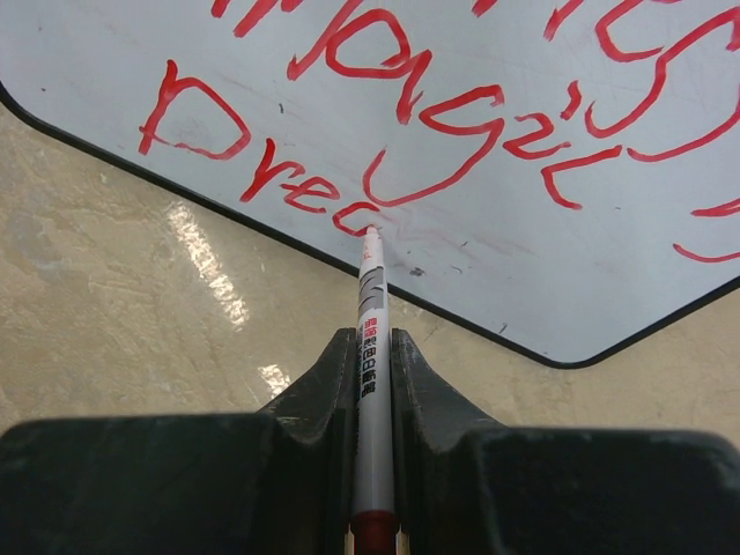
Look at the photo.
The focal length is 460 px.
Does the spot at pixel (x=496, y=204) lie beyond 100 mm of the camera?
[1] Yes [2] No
[1]
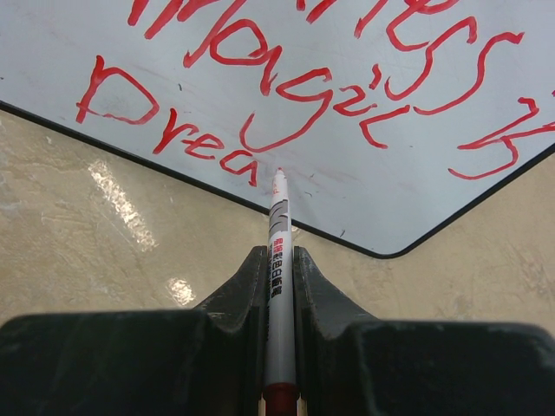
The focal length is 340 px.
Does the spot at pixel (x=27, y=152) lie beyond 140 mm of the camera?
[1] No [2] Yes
[2]
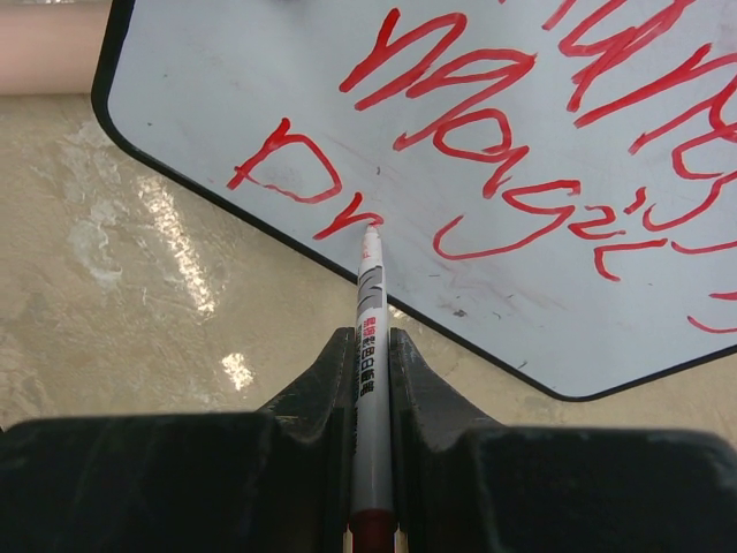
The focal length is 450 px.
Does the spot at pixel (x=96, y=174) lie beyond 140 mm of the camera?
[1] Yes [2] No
[1]
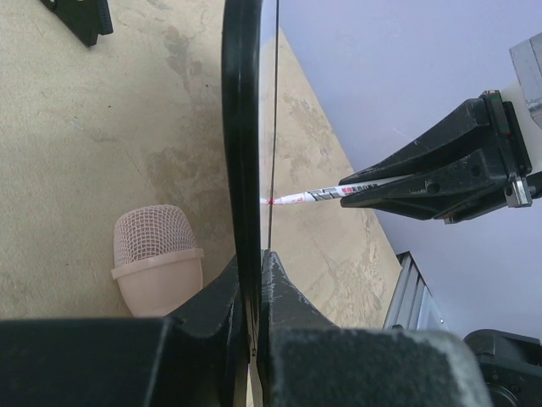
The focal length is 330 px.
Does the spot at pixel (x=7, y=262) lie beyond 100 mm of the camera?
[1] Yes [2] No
[1]
